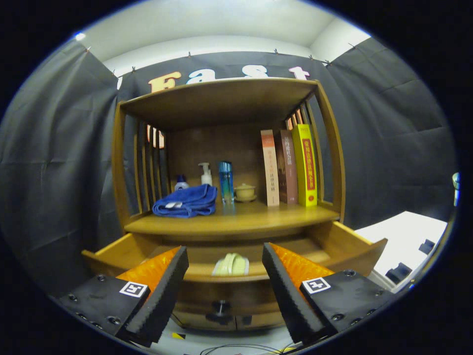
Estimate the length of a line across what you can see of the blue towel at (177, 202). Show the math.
True span ≈ 19.6 cm
Edges: (153, 206), (215, 198)
Span in pixels = √((215 - 153)² + (206 - 198)²) = 63 px
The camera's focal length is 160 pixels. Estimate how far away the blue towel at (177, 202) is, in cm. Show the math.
Depth = focal length × true span / span in pixels = 160 × 19.6 / 63 = 49.8 cm
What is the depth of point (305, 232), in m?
0.469
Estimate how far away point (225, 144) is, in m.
0.706
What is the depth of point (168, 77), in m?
1.083
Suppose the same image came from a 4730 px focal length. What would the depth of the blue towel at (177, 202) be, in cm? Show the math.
Depth = focal length × true span / span in pixels = 4730 × 19.6 / 63 = 1471.6 cm
